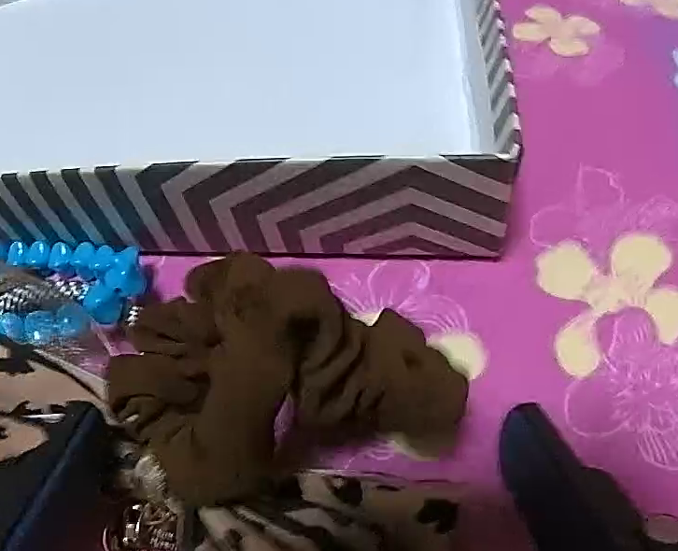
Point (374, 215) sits 0.145 meters from the camera.
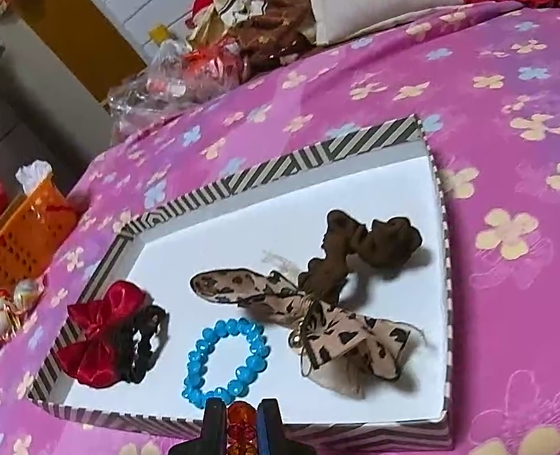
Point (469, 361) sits 0.160 meters from the camera.
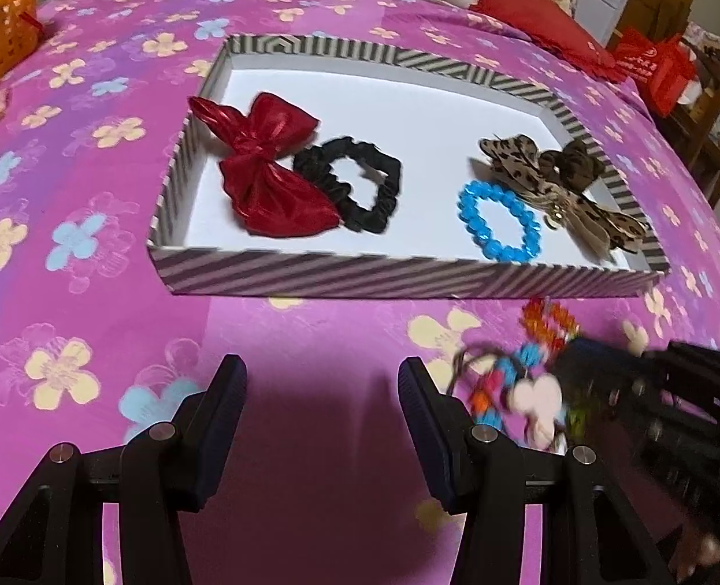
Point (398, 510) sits 0.125 meters from the camera.
